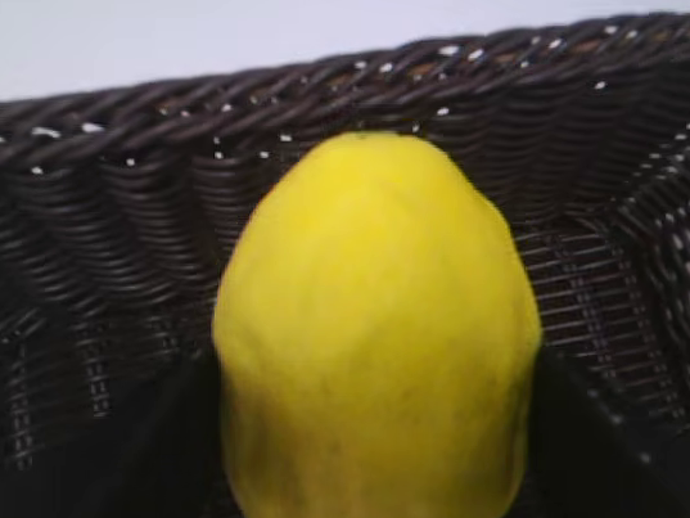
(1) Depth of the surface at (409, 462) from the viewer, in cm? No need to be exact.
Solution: Roughly 10 cm.
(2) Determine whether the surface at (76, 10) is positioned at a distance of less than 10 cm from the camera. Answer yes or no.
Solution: No
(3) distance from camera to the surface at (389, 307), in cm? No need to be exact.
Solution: The camera is 10 cm from the surface at (389, 307).
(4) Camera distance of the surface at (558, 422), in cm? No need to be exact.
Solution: It's roughly 10 cm from the lens.
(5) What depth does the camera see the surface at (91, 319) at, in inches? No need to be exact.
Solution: 9 in or so.
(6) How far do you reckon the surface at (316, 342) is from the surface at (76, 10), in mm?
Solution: Around 222 mm.
